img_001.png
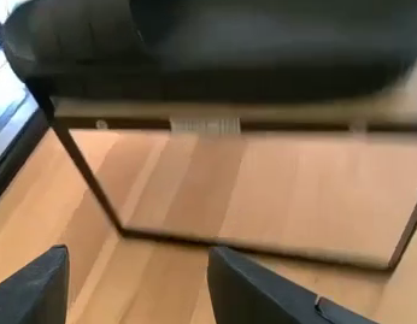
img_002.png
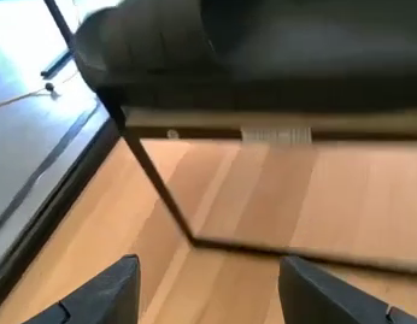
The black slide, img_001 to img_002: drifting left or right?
right
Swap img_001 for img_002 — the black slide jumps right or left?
right
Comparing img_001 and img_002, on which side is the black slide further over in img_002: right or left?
right
